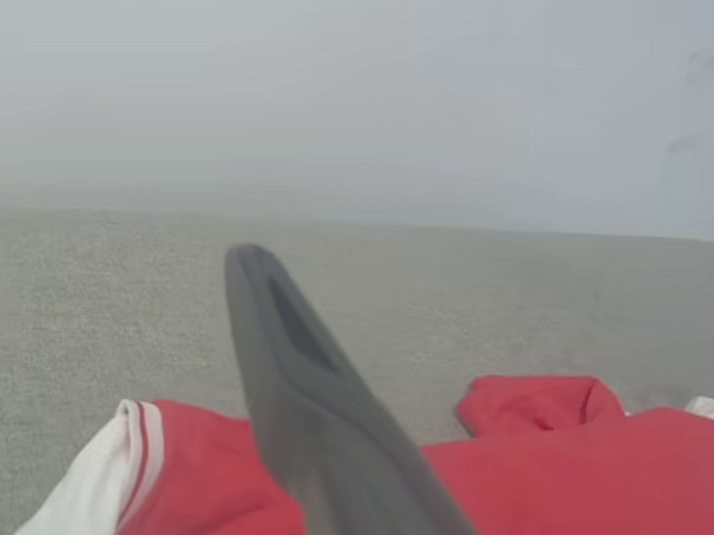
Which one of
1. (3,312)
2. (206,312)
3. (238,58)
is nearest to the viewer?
(3,312)

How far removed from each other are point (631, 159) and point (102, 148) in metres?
0.587

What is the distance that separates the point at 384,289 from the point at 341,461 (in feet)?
1.273

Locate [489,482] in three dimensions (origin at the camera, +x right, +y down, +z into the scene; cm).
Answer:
(4.2, 7.2, 27.7)

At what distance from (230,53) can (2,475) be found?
0.446 metres

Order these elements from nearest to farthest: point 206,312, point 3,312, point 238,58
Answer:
point 3,312 → point 206,312 → point 238,58

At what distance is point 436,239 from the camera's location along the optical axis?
556mm

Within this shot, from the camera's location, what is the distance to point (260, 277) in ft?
0.321

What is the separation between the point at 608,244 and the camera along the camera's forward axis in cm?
65.8

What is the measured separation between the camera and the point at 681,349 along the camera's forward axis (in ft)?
1.701

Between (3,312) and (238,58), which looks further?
(238,58)

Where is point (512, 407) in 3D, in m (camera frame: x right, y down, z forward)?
(0.066, 0.062, 0.373)

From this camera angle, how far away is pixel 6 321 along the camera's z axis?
12.52 inches

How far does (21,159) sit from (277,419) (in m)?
0.569

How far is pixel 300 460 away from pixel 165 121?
22.80 inches

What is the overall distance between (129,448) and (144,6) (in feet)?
1.437

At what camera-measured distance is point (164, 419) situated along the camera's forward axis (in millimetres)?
233

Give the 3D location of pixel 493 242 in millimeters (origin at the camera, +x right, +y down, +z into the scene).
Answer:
(92, -19, 583)

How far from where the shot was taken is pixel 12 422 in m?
0.270

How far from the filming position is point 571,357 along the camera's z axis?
461 mm

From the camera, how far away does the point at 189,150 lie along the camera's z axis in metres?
0.648
